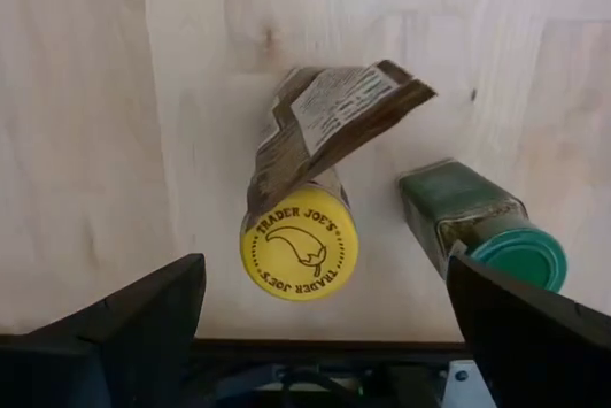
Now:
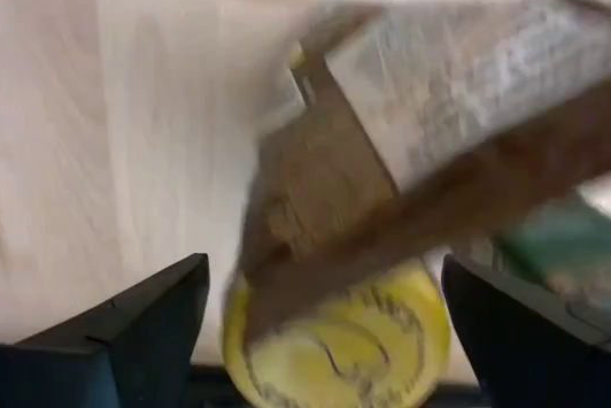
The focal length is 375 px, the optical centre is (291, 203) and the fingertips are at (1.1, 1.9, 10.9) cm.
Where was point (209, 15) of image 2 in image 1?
[226, 84]
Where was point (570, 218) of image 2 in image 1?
[448, 178]
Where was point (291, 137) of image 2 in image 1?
[268, 145]
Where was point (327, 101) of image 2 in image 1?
[287, 126]
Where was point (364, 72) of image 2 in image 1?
[306, 108]
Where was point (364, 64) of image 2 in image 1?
[306, 104]
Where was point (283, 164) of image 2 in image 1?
[264, 159]
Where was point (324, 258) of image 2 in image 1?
[281, 193]
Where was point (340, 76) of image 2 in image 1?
[296, 112]
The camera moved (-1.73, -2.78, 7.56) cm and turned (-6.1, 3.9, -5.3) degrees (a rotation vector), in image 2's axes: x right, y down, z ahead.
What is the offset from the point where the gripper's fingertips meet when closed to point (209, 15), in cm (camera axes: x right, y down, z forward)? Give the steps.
In image 1: (226, 84)
Lens distortion: small, but there's too little parallax to triangulate reliably
Estimated depth ≈ 14.6 cm
Right of the camera = (x - centre x) × depth / focal length = (209 - 291) × 14.6 / 375 = -3.2 cm
Down from the camera = (y - centre y) × depth / focal length = (15 - 203) × 14.6 / 375 = -7.3 cm
From the fingertips = (right, down, depth) - fingertips = (-3.2, -7.3, 14.6) - (1.1, 1.9, 10.9) = (-4.3, -9.2, 3.7) cm
Between the fingers? no
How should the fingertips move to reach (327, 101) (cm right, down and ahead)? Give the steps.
In image 1: (287, 126)
Lens distortion: small
Without the rotation = (287, 126) rotated by (6.1, -3.9, 5.3) degrees = (270, 82)
Shift in x = 270 - 327 = -57 px
Pixels from centre = 270 - 291 = -21 px
Depth = (focal length × move right - pixels from centre × move ahead) / shift = (375 × (-1.73) - (-21) × 7.56) / (-57) = (-648.75 - (-158.76)) / (-57) = -489.99 / (-57) = 8.6 cm
Right of the camera = (x - centre x) × depth / focal length = (327 - 291) × 8.6 / 375 = 0.8 cm
Down from the camera = (y - centre y) × depth / focal length = (101 - 203) × 8.6 / 375 = -2.3 cm
From the fingertips = (right, down, depth) - fingertips = (0.8, -2.3, 8.6) - (1.1, 1.9, 10.9) = (-0.3, -4.2, -2.3) cm
Between the fingers? no
